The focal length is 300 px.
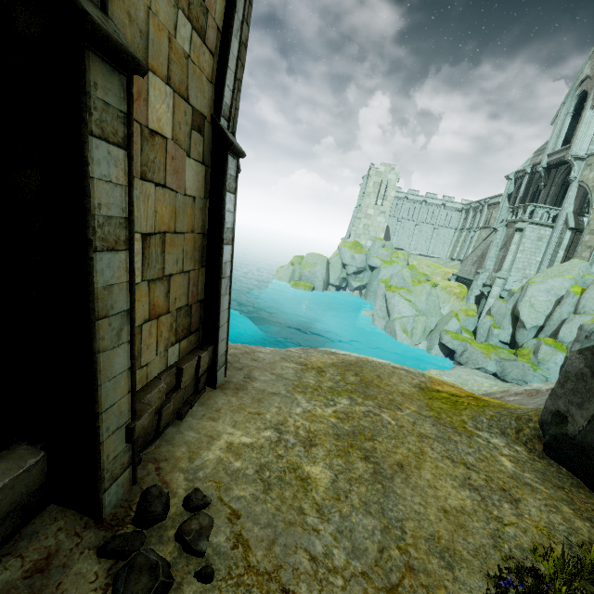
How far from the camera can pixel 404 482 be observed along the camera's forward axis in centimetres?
603

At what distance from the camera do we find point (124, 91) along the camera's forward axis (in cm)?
342

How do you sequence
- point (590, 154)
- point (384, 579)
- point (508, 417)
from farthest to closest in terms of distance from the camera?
point (590, 154)
point (508, 417)
point (384, 579)

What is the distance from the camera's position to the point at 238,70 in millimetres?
6859

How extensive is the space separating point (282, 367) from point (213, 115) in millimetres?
7287

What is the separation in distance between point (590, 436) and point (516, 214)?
2861 centimetres

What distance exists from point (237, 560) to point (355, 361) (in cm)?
836

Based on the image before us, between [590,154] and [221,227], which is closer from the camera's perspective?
[221,227]

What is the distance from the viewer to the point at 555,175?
2794 centimetres

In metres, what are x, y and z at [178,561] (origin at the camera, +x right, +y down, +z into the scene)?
(-1.50, 3.36, 3.77)

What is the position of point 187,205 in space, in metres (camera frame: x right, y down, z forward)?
(-2.13, -1.78, 5.79)

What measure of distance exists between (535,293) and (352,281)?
28.6m

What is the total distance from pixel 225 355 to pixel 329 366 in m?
4.47

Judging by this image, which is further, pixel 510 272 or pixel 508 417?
pixel 510 272

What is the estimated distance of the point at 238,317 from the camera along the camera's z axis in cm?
2866

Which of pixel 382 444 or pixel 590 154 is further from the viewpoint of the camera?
pixel 590 154

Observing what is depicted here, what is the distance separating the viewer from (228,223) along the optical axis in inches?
276

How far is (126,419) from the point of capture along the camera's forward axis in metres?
4.22

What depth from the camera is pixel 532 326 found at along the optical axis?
21.8 m

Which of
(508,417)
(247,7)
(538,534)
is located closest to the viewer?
(538,534)

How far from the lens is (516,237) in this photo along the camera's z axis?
87.1 feet

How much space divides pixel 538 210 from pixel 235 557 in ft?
109

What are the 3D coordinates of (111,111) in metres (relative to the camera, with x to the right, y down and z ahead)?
(-2.04, -2.04, 3.28)
